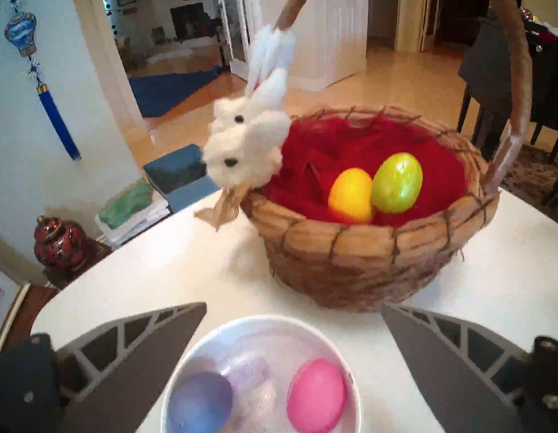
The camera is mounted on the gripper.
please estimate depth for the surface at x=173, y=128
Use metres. 2.647 m.
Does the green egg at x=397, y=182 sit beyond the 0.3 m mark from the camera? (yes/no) No.
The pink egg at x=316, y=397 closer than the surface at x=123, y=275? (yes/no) Yes.
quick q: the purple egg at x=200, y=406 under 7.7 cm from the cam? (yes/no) No.
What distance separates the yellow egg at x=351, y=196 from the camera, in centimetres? 20.8 cm.
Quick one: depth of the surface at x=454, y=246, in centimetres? 17.5 cm.
